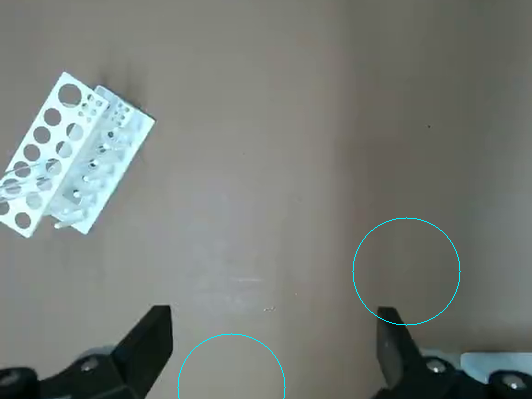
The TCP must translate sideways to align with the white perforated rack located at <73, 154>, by 29.0 cm to the left.
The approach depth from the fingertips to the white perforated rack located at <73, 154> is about 31.7 cm.
